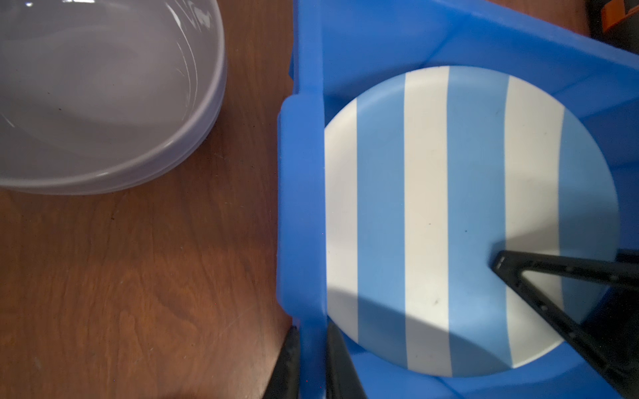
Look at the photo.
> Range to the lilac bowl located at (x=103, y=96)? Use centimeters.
From the lens, the lilac bowl located at (x=103, y=96) is about 15.9 centimeters away.
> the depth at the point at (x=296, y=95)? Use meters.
Along the camera's viewing axis, the point at (x=296, y=95) is 0.105 meters out.
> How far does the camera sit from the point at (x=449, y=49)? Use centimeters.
From where the picture was taken, the point at (x=449, y=49) is about 15.7 centimeters away.
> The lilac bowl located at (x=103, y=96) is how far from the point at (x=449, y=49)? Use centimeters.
The vector from the point at (x=449, y=49) to the lilac bowl located at (x=103, y=96) has a length of 24.6 centimeters.
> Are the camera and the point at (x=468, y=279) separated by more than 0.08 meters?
Yes
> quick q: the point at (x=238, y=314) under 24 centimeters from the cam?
Yes
